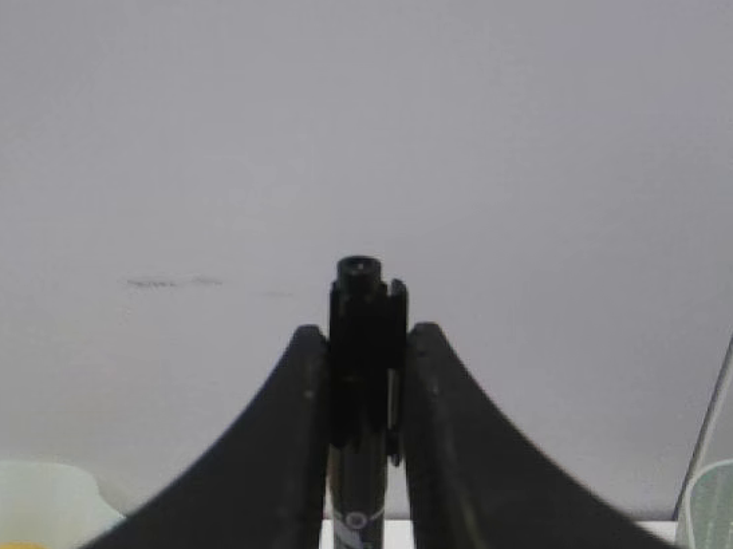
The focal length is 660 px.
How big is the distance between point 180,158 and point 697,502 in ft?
0.845

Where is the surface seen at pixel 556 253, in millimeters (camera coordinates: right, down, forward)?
(83, -9, 285)

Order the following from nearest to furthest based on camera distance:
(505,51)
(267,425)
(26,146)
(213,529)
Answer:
(213,529)
(267,425)
(505,51)
(26,146)

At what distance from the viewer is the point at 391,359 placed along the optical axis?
0.367 feet

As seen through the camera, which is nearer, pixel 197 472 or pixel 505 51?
pixel 197 472

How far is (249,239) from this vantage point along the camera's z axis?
0.288m

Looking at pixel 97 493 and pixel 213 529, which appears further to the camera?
pixel 97 493

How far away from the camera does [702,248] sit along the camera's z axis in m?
0.283

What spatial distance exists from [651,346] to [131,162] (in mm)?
247

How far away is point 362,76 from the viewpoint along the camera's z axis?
249 millimetres

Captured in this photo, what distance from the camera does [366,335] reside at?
0.109 m

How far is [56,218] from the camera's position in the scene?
0.291 metres

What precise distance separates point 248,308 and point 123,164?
0.084 m

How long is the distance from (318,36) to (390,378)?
17.1 centimetres

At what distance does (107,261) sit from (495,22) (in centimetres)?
19.6

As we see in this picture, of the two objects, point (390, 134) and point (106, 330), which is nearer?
point (390, 134)

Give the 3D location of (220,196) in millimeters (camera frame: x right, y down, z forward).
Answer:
(-62, -33, 278)

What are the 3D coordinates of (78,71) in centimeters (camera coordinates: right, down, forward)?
(-11.2, -7.9, 25.6)

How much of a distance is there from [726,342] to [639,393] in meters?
0.046

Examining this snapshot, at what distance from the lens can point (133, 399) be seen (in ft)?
1.133

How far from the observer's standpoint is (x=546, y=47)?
24.5 cm

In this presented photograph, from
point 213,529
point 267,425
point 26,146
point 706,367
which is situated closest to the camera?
point 213,529

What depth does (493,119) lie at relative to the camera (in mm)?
255
